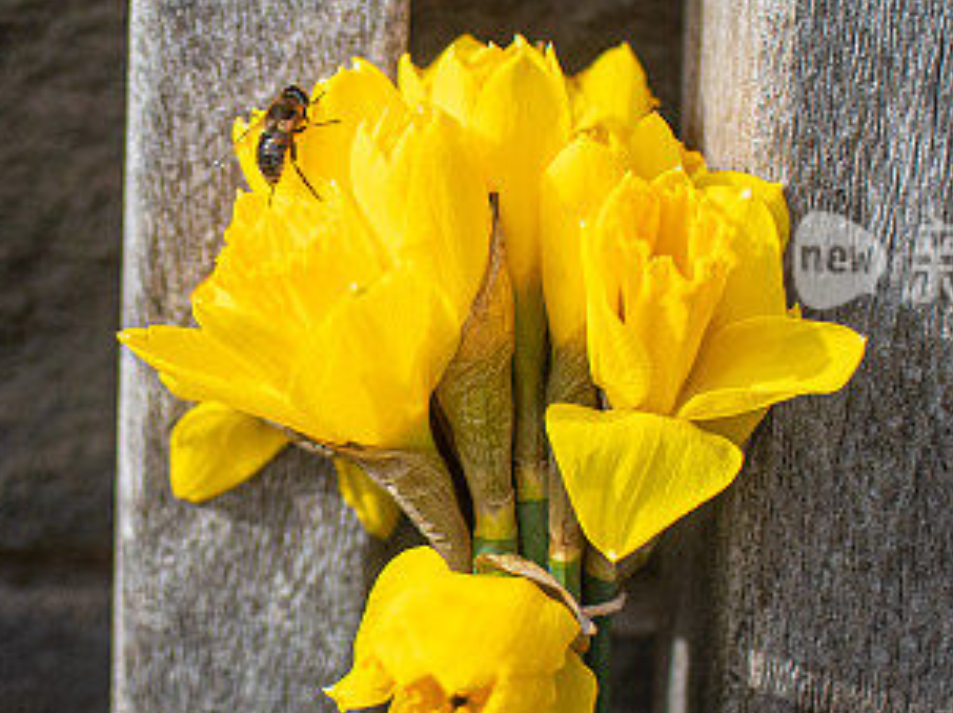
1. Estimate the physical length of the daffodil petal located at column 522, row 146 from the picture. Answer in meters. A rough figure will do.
Approx. 0.04 meters.
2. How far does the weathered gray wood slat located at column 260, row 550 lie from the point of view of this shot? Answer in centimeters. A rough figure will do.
Approx. 34 centimeters.
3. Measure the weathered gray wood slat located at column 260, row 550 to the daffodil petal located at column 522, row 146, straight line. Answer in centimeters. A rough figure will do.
Approx. 9 centimeters.
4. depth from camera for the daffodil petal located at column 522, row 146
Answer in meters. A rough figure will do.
Approx. 0.30 meters.
